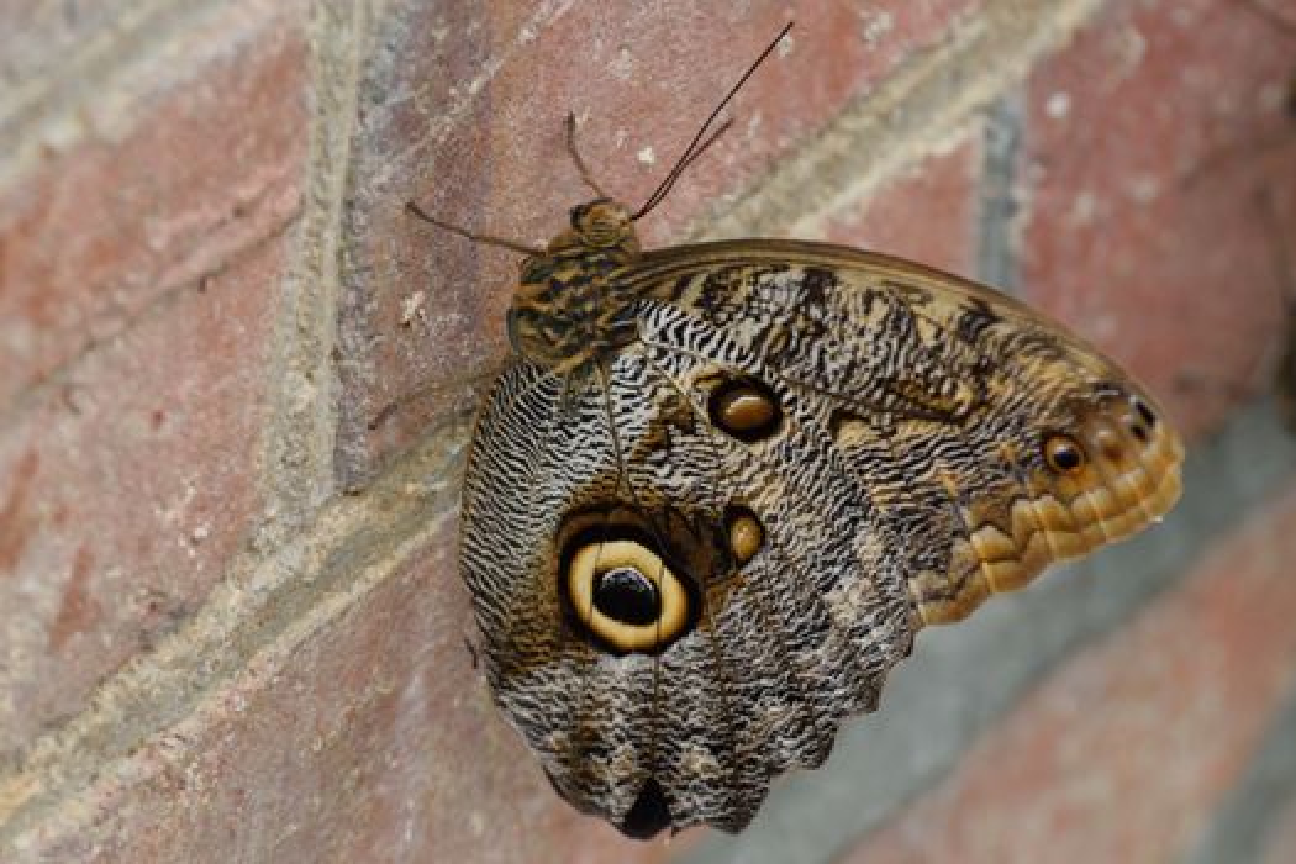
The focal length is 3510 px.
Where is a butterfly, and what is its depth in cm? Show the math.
Location: (761, 494)
Endpoints: (480, 620), (1094, 354)
Apparent span = √((1094 - 480)² + (620 - 354)²) = 669 px
Real span ≈ 9.0 cm
Depth = focal length × real span / apparent span = 3510 × 9.0 / 669 = 47.2 cm
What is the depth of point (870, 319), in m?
0.472
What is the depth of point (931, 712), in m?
0.598
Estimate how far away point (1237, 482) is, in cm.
66.5
